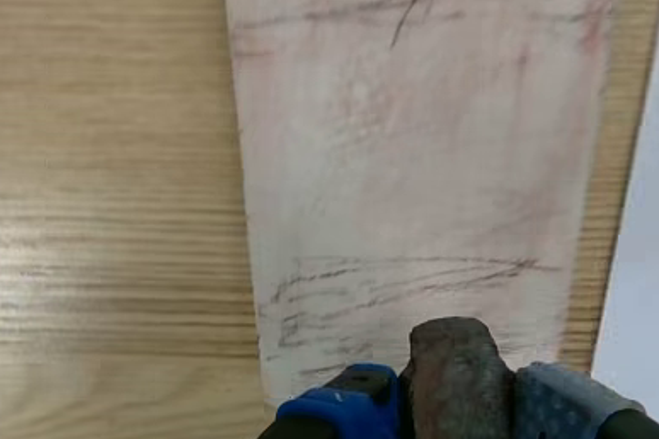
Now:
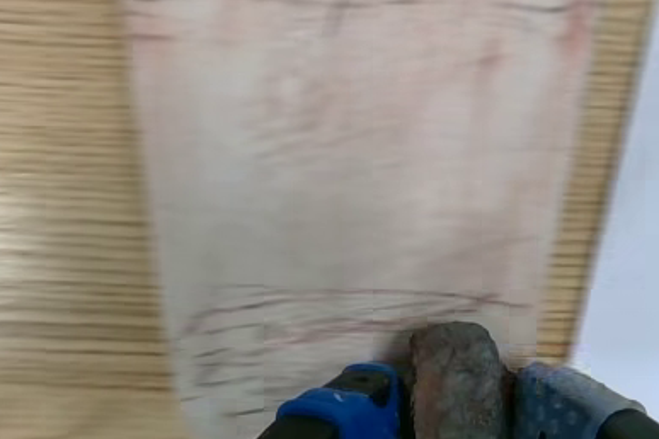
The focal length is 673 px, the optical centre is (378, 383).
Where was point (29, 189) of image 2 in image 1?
[144, 184]
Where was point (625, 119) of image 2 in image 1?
[642, 107]
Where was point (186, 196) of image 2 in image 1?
[273, 185]
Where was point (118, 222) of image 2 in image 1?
[215, 209]
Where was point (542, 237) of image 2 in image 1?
[573, 210]
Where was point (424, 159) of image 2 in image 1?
[471, 146]
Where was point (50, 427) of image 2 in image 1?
[150, 393]
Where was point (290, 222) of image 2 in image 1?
[359, 203]
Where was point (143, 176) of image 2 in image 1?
[237, 169]
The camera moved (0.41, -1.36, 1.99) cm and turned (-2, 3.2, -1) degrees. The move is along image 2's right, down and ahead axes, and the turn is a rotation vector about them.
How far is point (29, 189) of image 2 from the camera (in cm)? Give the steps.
Same point in image 1: (144, 184)
Lens distortion: small
With the camera's turn undone = (144, 184) rotated by (2, -3.2, 1) degrees = (102, 149)
Disparity in x = 102 − 29 = 73 px
Pixels from centre = 102 − 378 = -276 px
Depth = (focal length × move right − pixels from centre × move ahead) / disparity = (673 × 0.41 − (-276) × 1.99) / 73 = (275.93 − (-549.24)) / 73 = 825.17 / 73 = 11.3 cm
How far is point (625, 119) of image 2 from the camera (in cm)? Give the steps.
Same point in image 1: (642, 107)
Lens distortion: small
With the camera's turn undone = (642, 107) rotated by (2, -3.2, 1) degrees = (608, 89)
Disparity in y = 89 − 119 = -30 px
Pixels from centre = 89 − 383 = -294 px
Depth = (focal length × move down − pixels from centre × move ahead) / disparity = (673 × (-1.36) − (-294) × 1.99) / (-30) = (-915.28 − (-585.06)) / (-30) = -330.22 / (-30) = 11.0 cm
